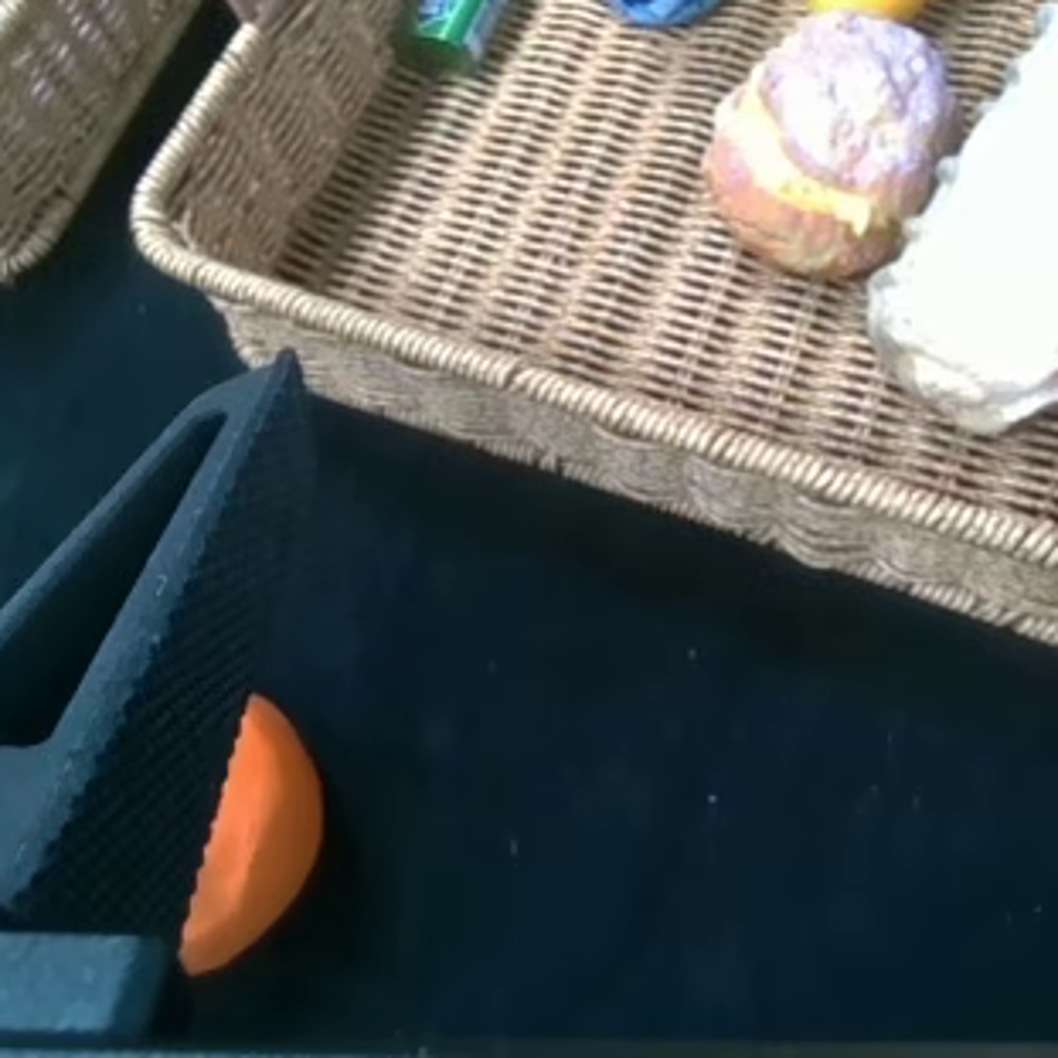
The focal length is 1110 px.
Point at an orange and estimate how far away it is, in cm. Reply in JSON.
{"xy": [246, 835], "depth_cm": 27.1}
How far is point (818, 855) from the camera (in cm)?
29.0
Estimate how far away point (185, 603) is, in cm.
9.1
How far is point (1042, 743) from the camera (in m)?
0.296
